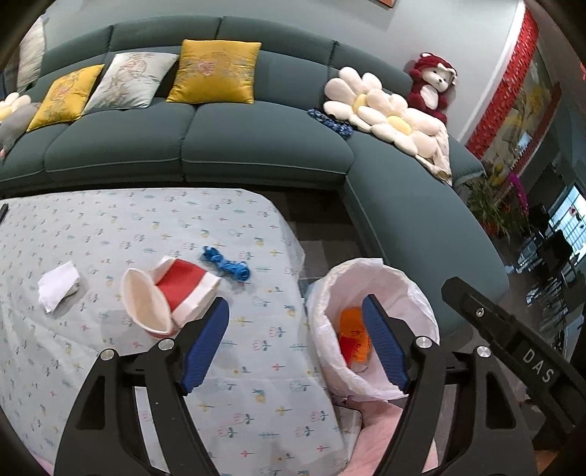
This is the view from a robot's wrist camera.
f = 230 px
Q: Say the depth of the spot at pixel [392, 148]. Roughly is fine.
A: It's 1038 millimeters away.
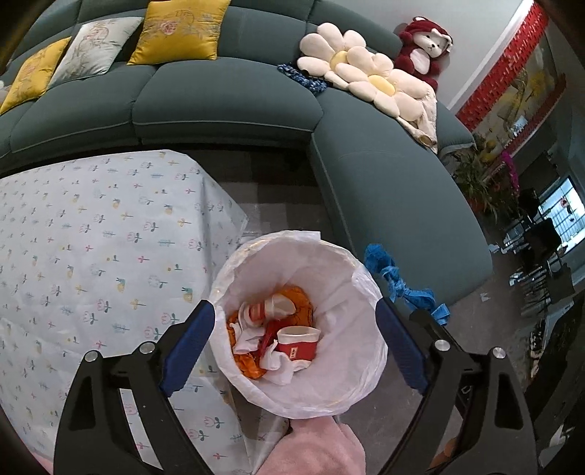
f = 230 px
Q: Say the depth of the spot at pixel [329, 383]. Roughly is fine.
A: It's 295 millimeters away.
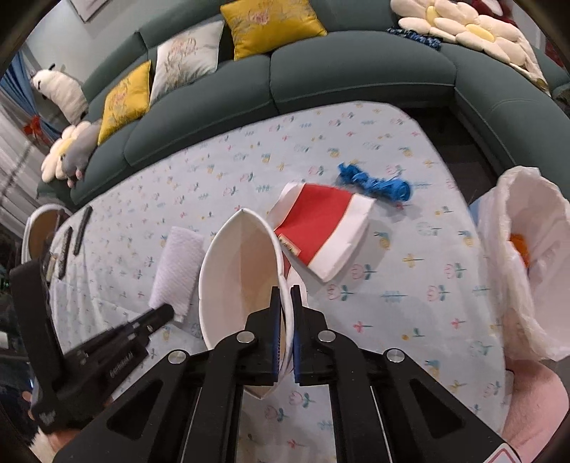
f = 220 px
Q: Say the depth of the spot at pixel [123, 366]. Roughly is fine.
A: It's 93 millimeters away.
